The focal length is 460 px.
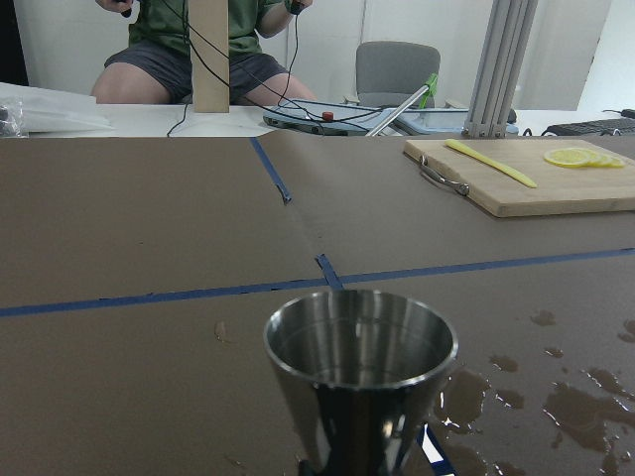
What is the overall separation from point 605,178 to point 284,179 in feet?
1.343

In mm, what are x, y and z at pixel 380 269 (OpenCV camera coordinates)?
(52, 24, 381)

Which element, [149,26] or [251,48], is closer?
[149,26]

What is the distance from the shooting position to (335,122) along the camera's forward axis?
1.114m

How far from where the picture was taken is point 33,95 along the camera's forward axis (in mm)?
957

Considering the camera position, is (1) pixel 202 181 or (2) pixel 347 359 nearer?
(2) pixel 347 359

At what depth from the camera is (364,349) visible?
0.623 ft

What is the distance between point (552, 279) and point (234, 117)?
39.25 inches

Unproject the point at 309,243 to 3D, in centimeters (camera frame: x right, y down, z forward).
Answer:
(-0.8, 0.2, 41.2)

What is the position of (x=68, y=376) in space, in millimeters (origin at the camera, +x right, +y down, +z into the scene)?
(-138, 75, 255)

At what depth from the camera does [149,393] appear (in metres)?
0.249

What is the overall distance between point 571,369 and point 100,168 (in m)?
0.507

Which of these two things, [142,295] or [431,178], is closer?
[142,295]

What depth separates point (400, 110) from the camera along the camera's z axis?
3.921 ft

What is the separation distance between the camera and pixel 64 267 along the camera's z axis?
13.78 inches

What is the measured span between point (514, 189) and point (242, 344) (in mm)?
378

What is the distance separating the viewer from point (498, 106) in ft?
2.414

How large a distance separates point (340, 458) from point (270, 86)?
1465mm

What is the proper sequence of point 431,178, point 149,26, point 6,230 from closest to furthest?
point 6,230, point 431,178, point 149,26

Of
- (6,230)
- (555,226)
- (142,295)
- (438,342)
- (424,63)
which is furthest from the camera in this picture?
(424,63)

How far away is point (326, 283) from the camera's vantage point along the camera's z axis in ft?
1.170

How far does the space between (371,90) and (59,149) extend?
2012 millimetres

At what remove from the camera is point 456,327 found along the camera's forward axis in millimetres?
318
